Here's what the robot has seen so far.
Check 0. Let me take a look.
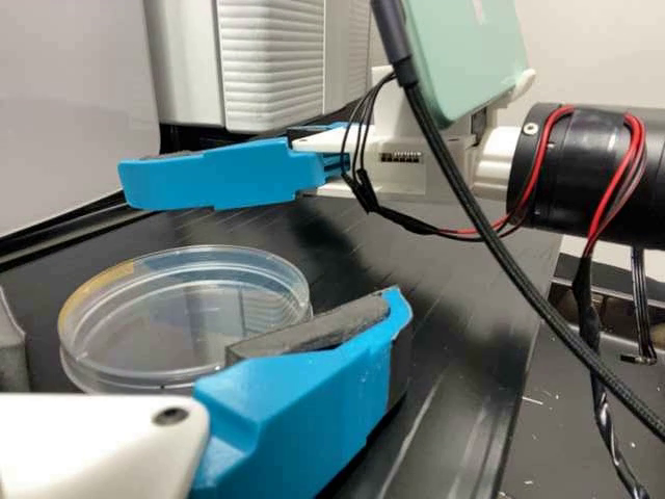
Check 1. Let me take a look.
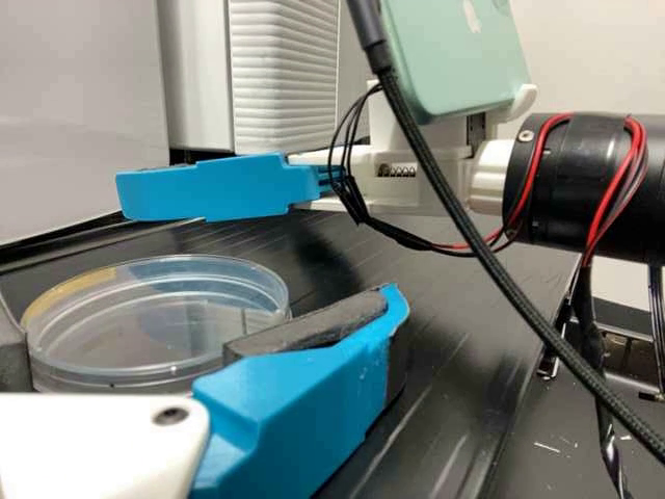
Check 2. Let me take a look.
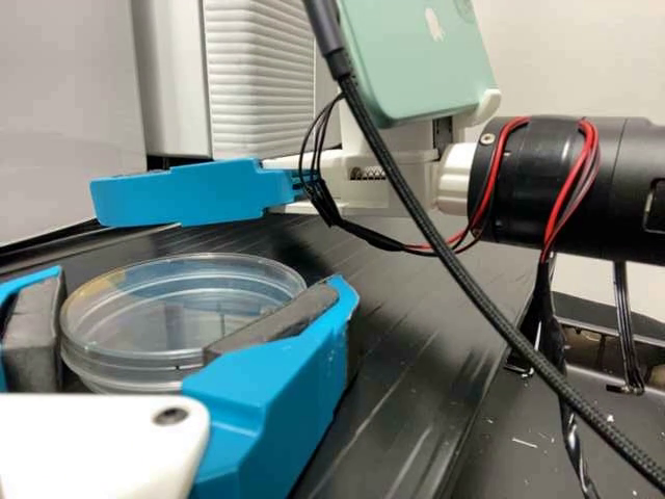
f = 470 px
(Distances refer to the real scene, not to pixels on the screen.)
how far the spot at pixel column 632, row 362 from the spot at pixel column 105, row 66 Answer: About 38.1 centimetres.
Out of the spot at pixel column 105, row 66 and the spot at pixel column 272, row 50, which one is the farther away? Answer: The spot at pixel column 272, row 50.
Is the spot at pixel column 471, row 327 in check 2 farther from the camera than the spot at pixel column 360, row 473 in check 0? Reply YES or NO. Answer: YES.
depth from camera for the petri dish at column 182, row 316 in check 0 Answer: About 19.4 centimetres.
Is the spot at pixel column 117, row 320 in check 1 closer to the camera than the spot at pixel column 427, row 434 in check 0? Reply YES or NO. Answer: NO.
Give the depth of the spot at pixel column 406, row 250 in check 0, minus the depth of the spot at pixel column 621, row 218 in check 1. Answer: 11.6 centimetres.
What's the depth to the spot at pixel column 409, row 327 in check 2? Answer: About 21.2 centimetres.
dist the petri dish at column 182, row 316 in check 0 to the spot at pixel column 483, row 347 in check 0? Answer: About 12.6 centimetres.
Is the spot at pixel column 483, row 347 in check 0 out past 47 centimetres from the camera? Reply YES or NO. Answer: NO.
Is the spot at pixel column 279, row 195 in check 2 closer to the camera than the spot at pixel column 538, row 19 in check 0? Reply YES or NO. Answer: YES.
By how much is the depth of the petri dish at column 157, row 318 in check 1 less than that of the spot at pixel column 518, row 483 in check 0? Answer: 13.1 centimetres.
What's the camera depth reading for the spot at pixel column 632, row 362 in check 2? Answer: About 25.1 centimetres.
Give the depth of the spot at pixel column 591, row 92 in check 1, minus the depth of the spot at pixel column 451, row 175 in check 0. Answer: 42.6 centimetres.
